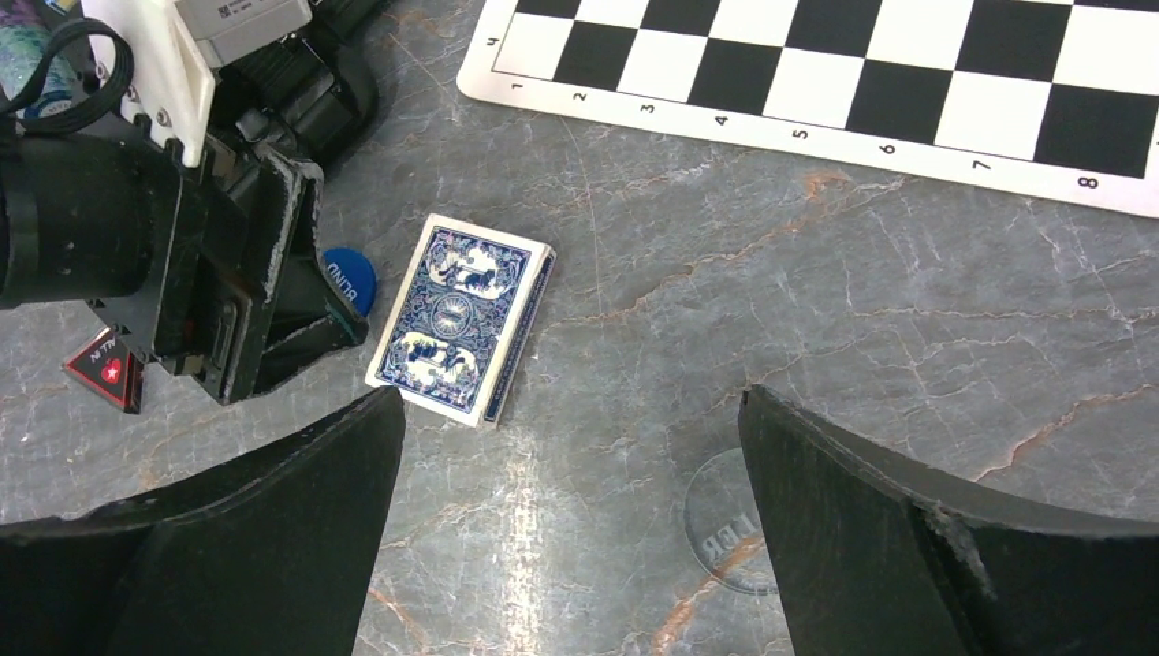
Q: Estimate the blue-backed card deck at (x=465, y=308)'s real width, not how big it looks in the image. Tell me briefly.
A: roughly 6.6 cm
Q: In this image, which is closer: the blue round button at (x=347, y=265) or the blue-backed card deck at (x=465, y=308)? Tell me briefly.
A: the blue-backed card deck
